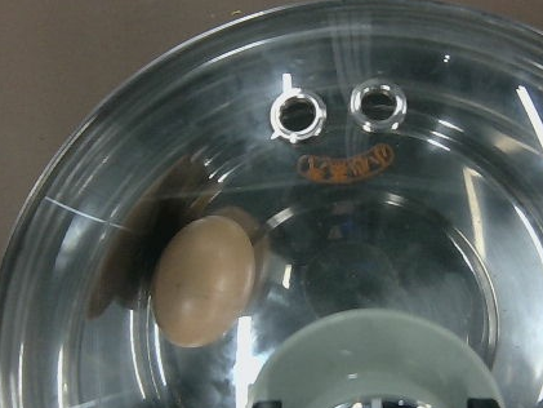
Assuming the lens faces south, is the tan egg at pixel (204, 274) east or west of the lid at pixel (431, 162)?
(A) east
(B) west
Answer:
A
Which image half, left or right, should the arm drop a lid in so it shares a side with the lid?
(A) right
(B) left
Answer:
A
